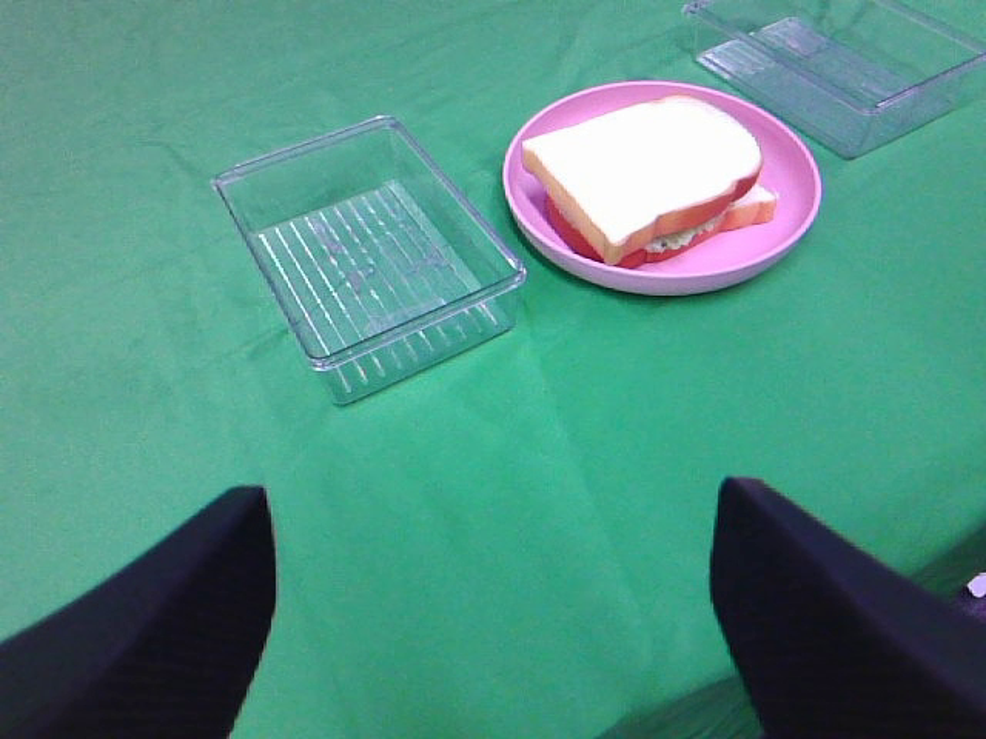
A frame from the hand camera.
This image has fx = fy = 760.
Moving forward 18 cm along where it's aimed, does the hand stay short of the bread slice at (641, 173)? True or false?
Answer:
true
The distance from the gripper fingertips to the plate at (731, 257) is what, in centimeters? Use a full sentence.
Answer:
The straight-line distance between the gripper tips and the plate at (731, 257) is 41.5 cm.
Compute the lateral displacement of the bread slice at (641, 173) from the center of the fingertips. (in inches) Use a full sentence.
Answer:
The sideways correction needed to align the end effector with the bread slice at (641, 173) is 4.0 in to the right.
